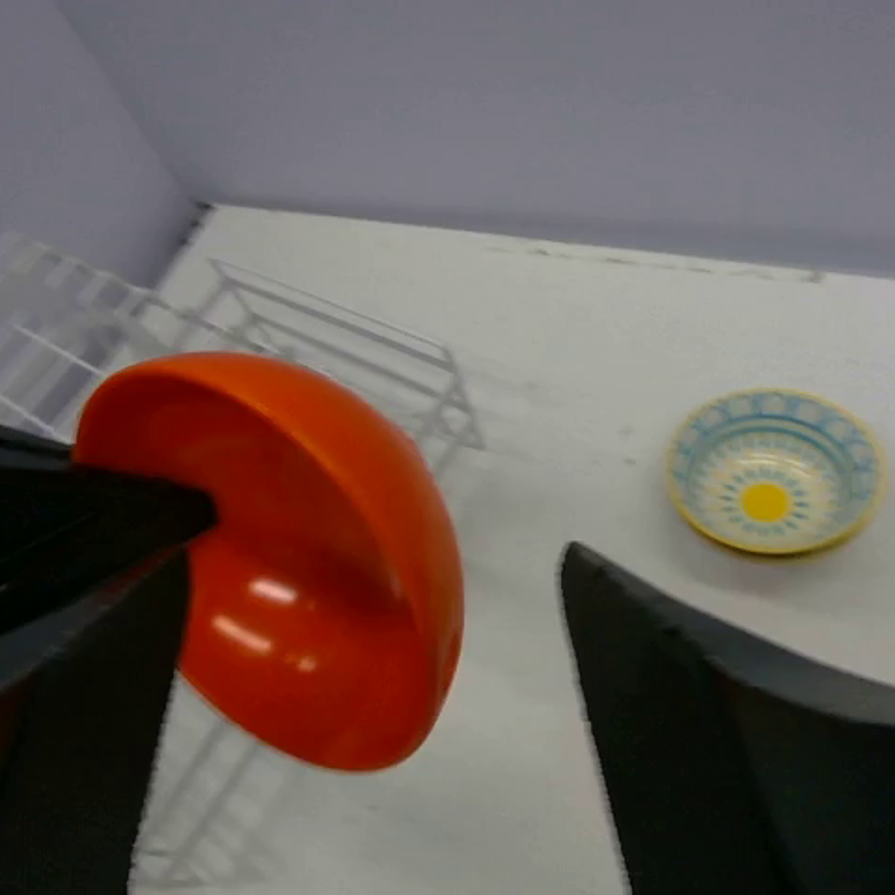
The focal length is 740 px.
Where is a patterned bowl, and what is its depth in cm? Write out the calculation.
Position in the image: (774, 470)
Edge pixels: (775, 390), (775, 552)
Span in the image = 552 - 390 = 162 px
True span: about 10.8 cm
Distance from the camera = focal length * true span / span in the image = 740 * 10.8 / 162 = 49.3 cm
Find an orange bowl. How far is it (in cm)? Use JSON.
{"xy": [323, 634], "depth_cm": 21.9}
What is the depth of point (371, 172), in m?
0.734
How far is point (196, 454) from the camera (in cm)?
21.0
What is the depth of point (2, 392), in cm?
76.5
